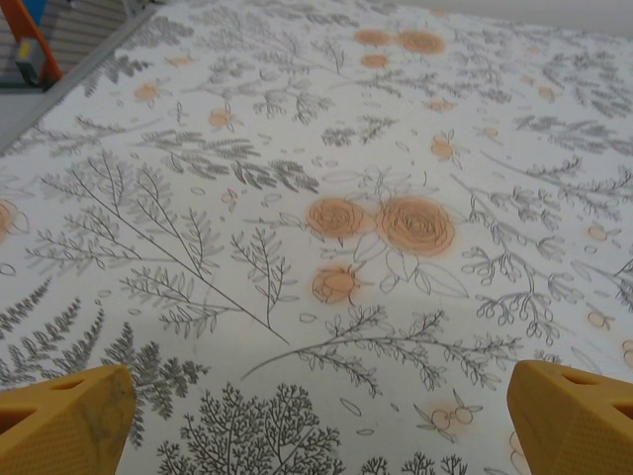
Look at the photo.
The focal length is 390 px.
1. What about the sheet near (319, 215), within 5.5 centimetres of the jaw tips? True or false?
false
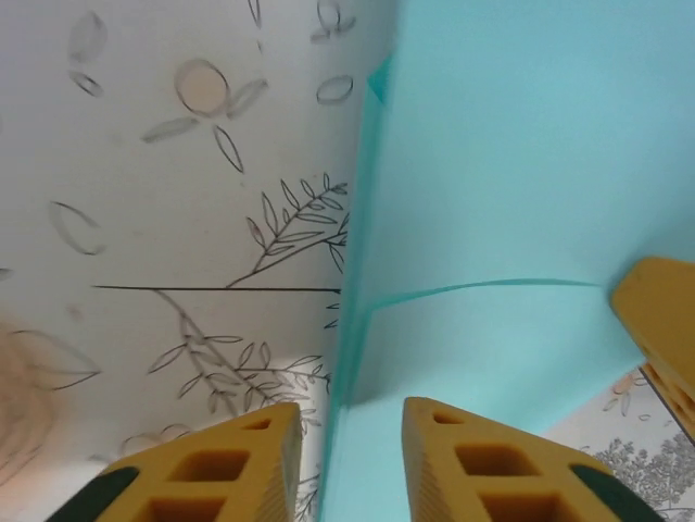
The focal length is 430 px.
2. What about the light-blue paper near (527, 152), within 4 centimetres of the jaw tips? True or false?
false
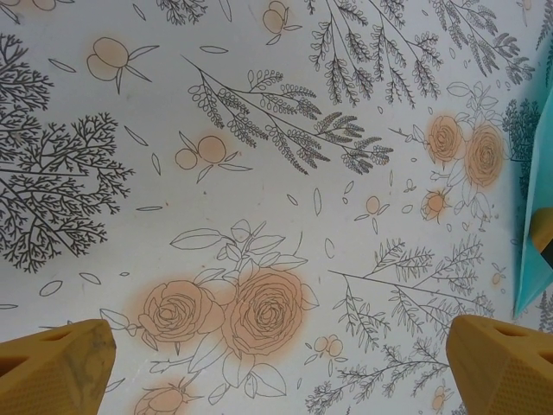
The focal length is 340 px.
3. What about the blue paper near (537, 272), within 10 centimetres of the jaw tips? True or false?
false
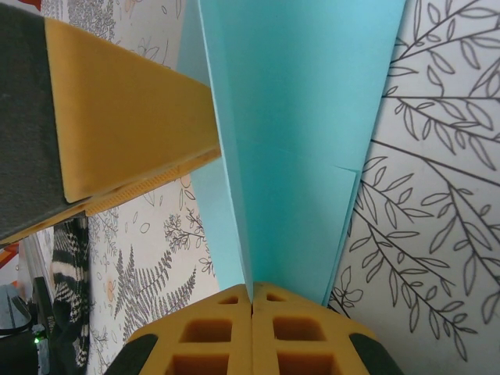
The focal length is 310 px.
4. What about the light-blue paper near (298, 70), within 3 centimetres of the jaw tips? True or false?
false
